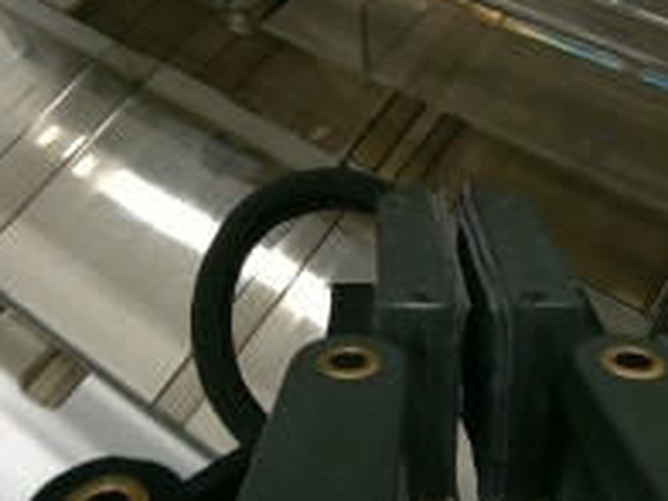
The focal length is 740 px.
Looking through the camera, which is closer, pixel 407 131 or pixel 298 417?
pixel 298 417

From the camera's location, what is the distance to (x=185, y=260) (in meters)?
0.219

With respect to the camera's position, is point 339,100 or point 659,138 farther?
point 339,100

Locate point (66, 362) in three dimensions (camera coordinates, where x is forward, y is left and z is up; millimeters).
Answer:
(151, 52, -22)

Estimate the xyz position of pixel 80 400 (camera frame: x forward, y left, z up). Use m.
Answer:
(0.202, 0.066, -0.039)

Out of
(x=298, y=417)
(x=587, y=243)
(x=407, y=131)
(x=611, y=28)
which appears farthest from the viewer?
(x=407, y=131)

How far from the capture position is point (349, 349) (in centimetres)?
7.4

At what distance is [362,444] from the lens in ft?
0.200

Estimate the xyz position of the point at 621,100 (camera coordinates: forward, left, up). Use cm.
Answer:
(11.4, -4.6, 2.4)

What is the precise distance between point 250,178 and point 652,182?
0.133m

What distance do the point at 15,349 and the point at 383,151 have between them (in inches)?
4.66

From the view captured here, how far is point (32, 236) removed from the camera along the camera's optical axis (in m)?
0.230

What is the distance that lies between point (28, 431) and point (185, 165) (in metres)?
0.088

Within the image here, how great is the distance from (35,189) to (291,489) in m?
0.205

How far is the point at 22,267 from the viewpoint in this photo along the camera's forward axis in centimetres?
22.4

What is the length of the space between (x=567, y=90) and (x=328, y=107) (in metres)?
0.127

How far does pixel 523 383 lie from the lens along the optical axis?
0.249 ft

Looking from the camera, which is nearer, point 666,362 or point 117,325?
point 666,362

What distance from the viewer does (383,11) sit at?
0.433ft

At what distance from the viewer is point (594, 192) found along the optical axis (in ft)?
0.693

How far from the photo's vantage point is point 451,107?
0.142 m

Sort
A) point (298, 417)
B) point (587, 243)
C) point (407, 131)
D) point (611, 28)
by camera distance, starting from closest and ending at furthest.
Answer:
point (298, 417), point (611, 28), point (587, 243), point (407, 131)

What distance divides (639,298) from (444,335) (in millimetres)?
136
